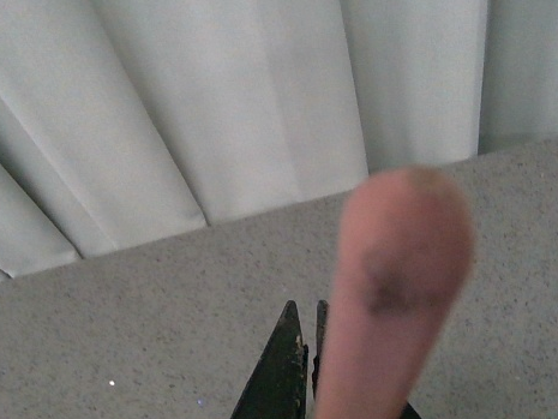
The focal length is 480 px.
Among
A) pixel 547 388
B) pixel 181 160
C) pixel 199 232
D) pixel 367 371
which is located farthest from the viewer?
pixel 199 232

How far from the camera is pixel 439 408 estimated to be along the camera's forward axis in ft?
1.05

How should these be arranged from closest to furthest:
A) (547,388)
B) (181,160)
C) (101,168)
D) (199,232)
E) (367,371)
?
(367,371), (547,388), (101,168), (181,160), (199,232)

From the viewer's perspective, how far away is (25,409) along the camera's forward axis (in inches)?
15.12

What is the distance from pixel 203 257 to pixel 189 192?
2.49 inches

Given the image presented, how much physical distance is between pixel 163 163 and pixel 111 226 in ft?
0.30

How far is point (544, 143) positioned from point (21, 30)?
445mm

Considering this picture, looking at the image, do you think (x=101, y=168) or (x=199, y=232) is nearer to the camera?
(x=101, y=168)

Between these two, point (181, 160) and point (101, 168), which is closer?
point (101, 168)

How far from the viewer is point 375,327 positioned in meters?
0.09

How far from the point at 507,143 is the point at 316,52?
10.10 inches

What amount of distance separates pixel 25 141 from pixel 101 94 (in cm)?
9.6

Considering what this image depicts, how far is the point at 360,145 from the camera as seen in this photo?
44.4 cm

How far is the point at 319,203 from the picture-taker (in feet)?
1.51

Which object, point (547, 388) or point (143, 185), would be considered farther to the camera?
point (143, 185)

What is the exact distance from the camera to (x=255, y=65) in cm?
36.3

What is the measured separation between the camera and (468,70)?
399mm

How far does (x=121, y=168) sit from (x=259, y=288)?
157mm

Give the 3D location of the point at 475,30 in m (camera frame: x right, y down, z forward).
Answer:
(0.151, -0.138, 0.373)

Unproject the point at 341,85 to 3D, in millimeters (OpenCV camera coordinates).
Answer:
(50, -101, 393)

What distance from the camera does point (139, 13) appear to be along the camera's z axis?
333 mm

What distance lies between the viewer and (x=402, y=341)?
91mm

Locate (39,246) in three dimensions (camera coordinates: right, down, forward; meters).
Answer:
(-0.239, 0.037, 0.462)
